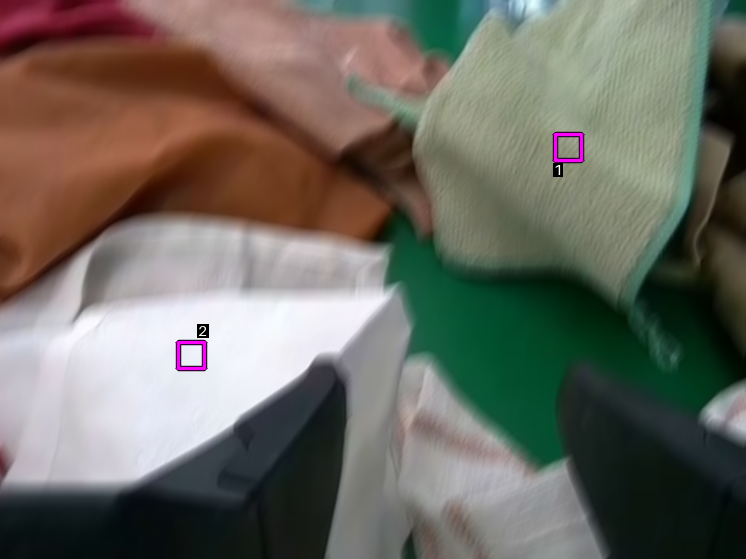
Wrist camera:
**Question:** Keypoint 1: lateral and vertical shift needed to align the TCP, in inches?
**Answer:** 2.1 right / 1.6 up

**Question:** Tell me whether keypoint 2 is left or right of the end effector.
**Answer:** left

